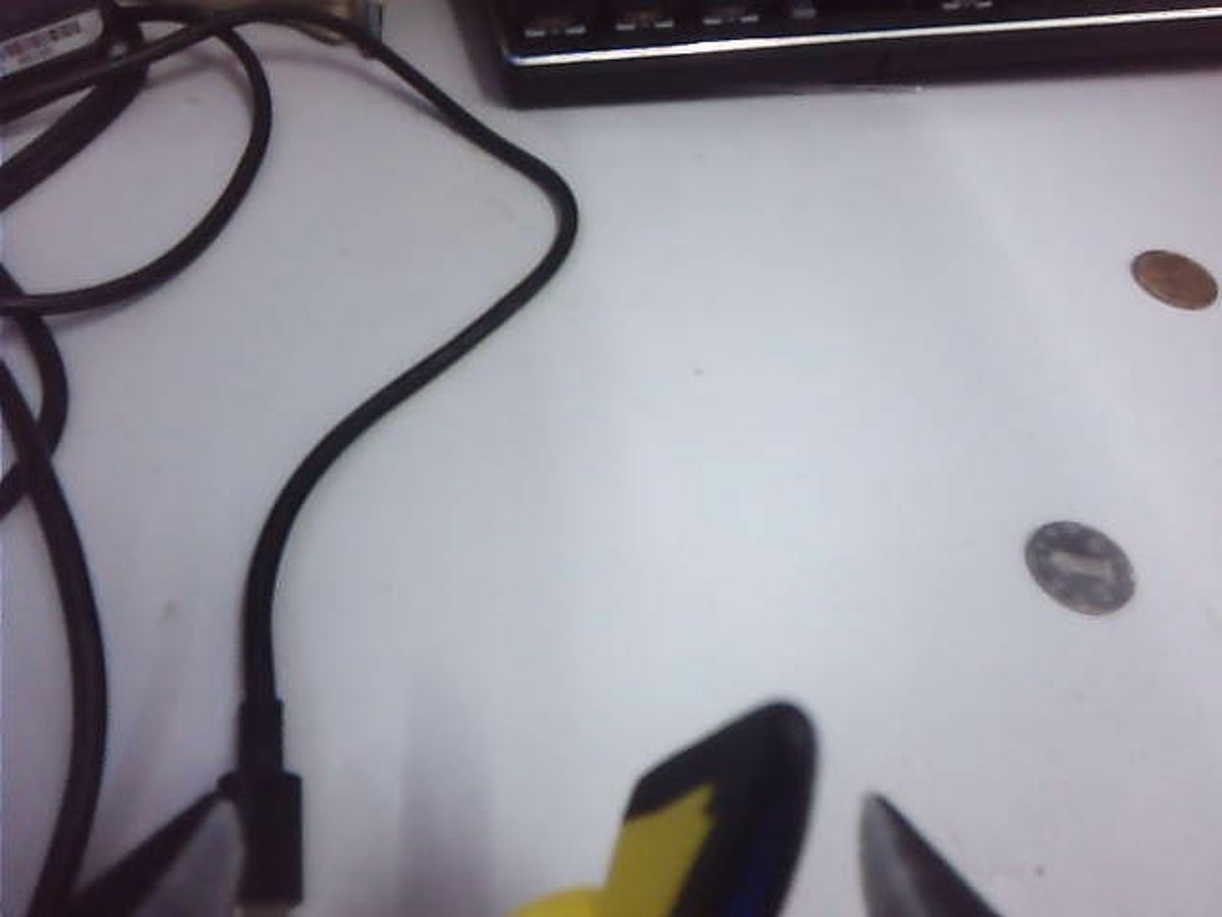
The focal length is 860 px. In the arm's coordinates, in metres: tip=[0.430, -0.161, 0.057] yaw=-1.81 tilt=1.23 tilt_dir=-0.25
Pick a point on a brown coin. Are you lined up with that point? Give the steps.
Brown coin: at (1173, 277)
Where the gripper would land if it went straight down: (543, 887)
Error right in the image ≈ 0.141 m
Error up in the image ≈ 0.143 m
Image right, in the arm's axes = (cos(yaw), sin(yaw)) = (cos(-1.81), sin(-1.81)) = (-0.237, -0.972)
Image up, in the arm's axes = (-sin(yaw), cos(yaw)) = (0.972, -0.237)
Move = error right · image right + error up · image up = 0.141 · (-0.237, -0.972) + 0.143 · (0.972, -0.237) = (0.106, -0.171) m
Target = tip + move = (0.430, -0.161) + (0.106, -0.171) = (0.536, -0.332) m
Distance to move = √(0.106² + (-0.171)²) = 0.201 m
Lined up (within 0.02 m)? 0.201 ≥ 0.02, so no
